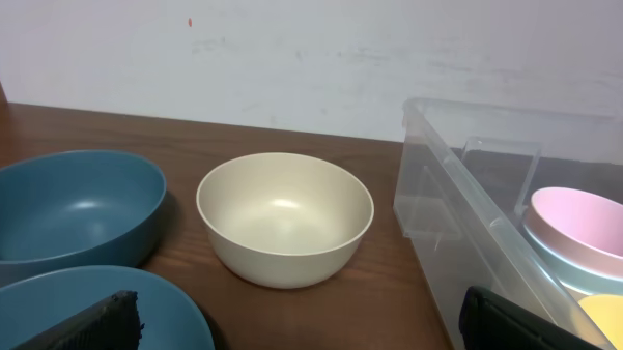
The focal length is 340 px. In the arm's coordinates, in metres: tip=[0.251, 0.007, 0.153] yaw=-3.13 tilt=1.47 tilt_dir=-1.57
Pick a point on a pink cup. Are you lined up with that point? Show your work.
Pink cup: pixel (573, 221)
Spot straight below the gripper: below the image
Error right in the image ≈ 0.213 m
Error up in the image ≈ 0.132 m
Image right, in the arm's axes = (cos(yaw), sin(yaw)) = (cos(-3.13), sin(-3.13)) = (-1.000, -0.012)
Image up, in the arm's axes = (-sin(yaw), cos(yaw)) = (0.012, -1.000)
Move = error right × image right + error up × image up = 0.213 × (-1.000, -0.012) + 0.132 × (0.012, -1.000) = (-0.211, -0.135) m
Target = tip + move = (0.251, 0.007) + (-0.211, -0.135) = (0.040, -0.128) m
Length of the move = √((-0.211)² + (-0.135)²) = 0.250 m
Lined up (within 0.02 m)? 0.250 ≥ 0.02, so no
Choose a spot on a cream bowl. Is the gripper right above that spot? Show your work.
Cream bowl: pixel (285, 206)
Spot straight below the gripper: below the image
Error right in the image ≈ 0.007 m
Error up in the image ≈ 0.265 m
Image right, in the arm's axes = (cos(yaw), sin(yaw)) = (cos(-3.13), sin(-3.13)) = (-1.000, -0.012)
Image up, in the arm's axes = (-sin(yaw), cos(yaw)) = (0.012, -1.000)
Move = error right × image right + error up × image up = 0.007 × (-1.000, -0.012) + 0.265 × (0.012, -1.000) = (-0.004, -0.265) m
Target = tip + move = (0.251, 0.007) + (-0.004, -0.265) = (0.247, -0.258) m
Length of the move = √((-0.004)² + (-0.265)²) = 0.265 m
Lined up (within 0.02 m)? 0.265 ≥ 0.02, so no
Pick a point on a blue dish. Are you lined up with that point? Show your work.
Blue dish: pixel (59, 211)
Spot straight below the gripper: below the image
Error right in the image ≈ -0.234 m
Error up in the image ≈ 0.227 m
Image right, in the arm's axes = (cos(yaw), sin(yaw)) = (cos(-3.13), sin(-3.13)) = (-1.000, -0.012)
Image up, in the arm's axes = (-sin(yaw), cos(yaw)) = (0.012, -1.000)
Move = error right × image right + error up × image up = -0.234 × (-1.000, -0.012) + 0.227 × (0.012, -1.000) = (0.237, -0.224) m
Target = tip + move = (0.251, 0.007) + (0.237, -0.224) = (0.488, -0.217) m
Length of the move = √(0.237² + (-0.224)²) = 0.326 m
Lined up (within 0.02 m)? 0.326 ≥ 0.02, so no
